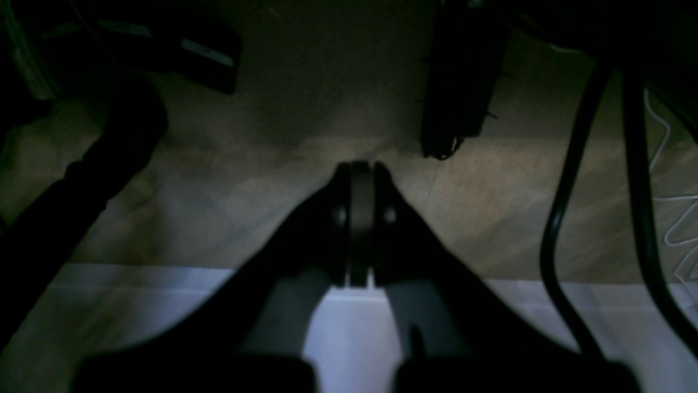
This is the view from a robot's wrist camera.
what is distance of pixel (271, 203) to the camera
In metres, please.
Pixel (271, 203) sits about 0.875m away.
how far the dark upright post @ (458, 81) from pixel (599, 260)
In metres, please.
Best guess: 0.963m.
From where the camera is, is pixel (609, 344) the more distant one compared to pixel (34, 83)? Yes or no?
yes
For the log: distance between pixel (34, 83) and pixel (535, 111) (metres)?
Roughly 1.039m in a straight line.
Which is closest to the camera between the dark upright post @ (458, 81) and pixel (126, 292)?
Pretty sure it's the dark upright post @ (458, 81).
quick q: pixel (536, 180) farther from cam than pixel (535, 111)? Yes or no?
yes
